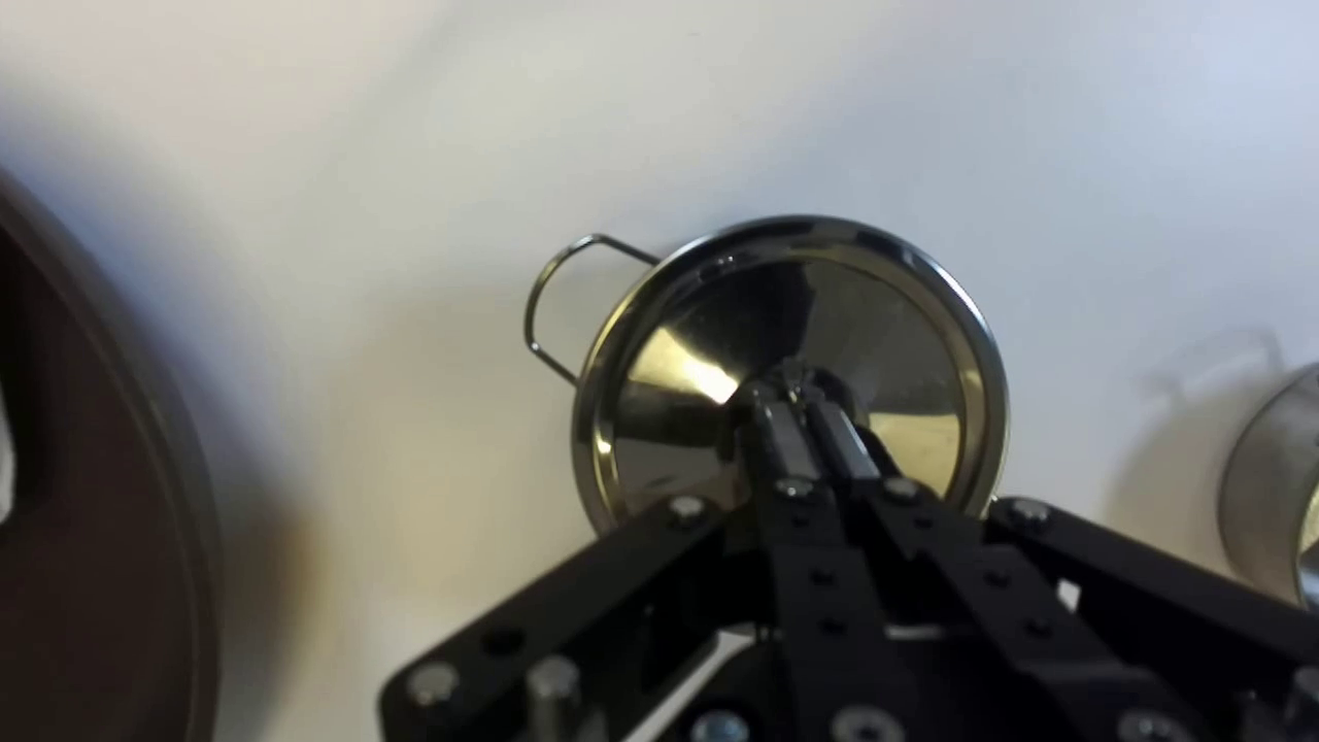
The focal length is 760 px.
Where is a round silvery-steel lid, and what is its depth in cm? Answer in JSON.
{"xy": [808, 290], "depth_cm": 18.1}
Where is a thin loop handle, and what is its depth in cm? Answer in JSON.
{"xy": [588, 240], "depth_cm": 22.5}
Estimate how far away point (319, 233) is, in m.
0.22
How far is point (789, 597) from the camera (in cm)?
9.5
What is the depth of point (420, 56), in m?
0.21
